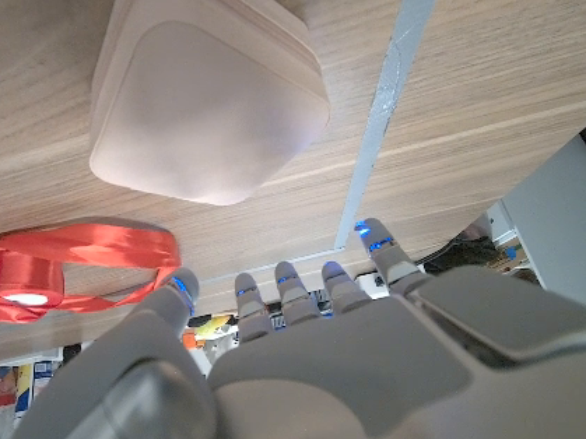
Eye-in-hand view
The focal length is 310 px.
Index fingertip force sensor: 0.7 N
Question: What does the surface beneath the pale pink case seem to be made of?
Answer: It seems to be made of wood or a wood-effect laminate.

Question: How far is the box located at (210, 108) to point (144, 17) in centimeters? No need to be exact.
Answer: The distance is about 4cm.

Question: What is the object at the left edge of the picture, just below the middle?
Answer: a roll of red ribbon

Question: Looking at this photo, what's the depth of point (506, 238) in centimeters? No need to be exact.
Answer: 160cm, roughly.

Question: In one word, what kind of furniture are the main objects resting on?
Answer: Table

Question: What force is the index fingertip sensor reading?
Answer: 0.7 N

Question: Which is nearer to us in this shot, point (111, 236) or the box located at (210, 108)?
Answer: I'd say the box located at (210, 108).

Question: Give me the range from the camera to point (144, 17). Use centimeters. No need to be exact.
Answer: About 11cm from the camera.

